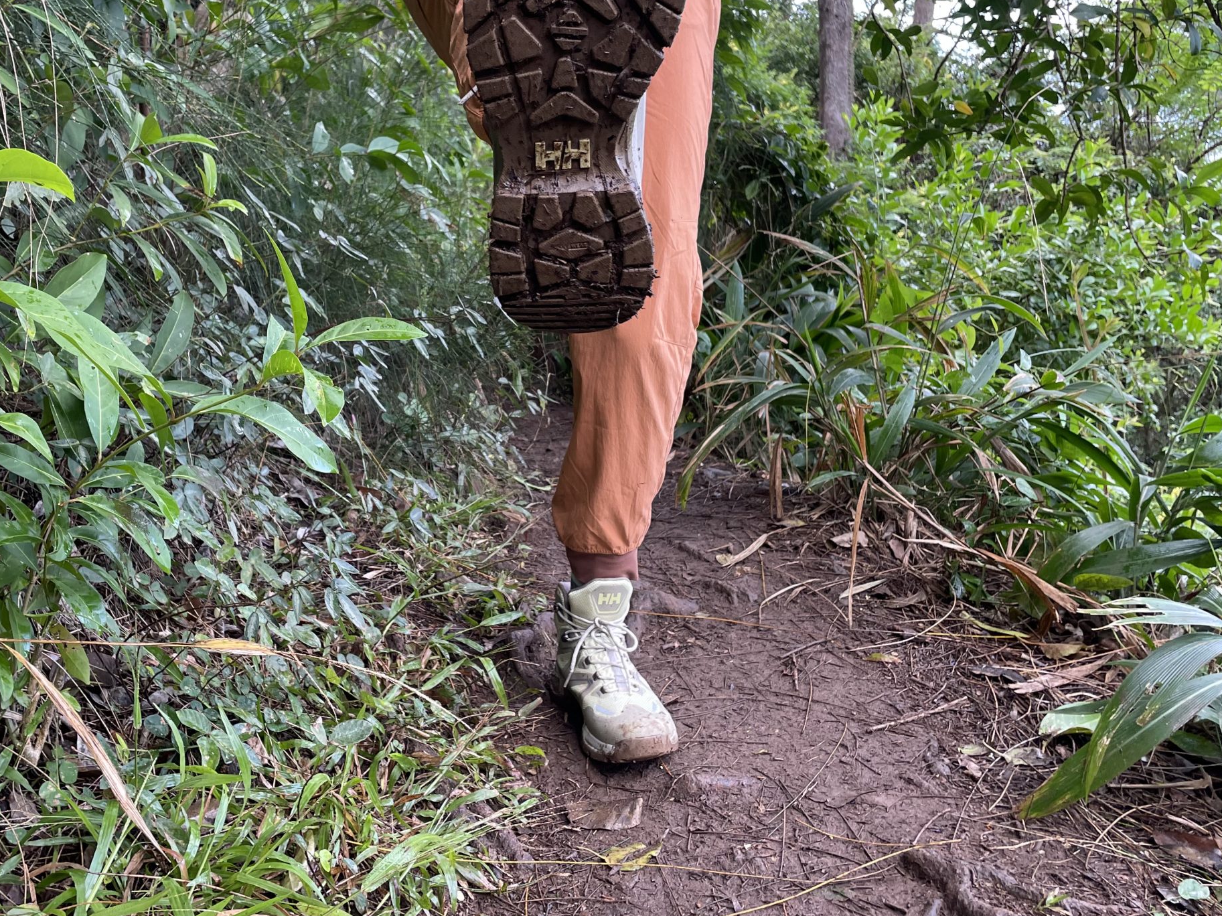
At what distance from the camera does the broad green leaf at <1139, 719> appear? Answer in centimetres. Somewhere near 105.7 cm.
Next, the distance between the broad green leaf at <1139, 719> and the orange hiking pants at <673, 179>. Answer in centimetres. About 61.0 cm apart.
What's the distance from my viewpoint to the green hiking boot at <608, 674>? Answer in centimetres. It's roughly 123.5 cm from the lens.
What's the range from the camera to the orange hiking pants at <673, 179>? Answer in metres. I'd say 1.189 m.
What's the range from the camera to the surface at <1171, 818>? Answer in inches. Around 42.7 in.
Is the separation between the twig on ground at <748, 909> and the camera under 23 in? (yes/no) No
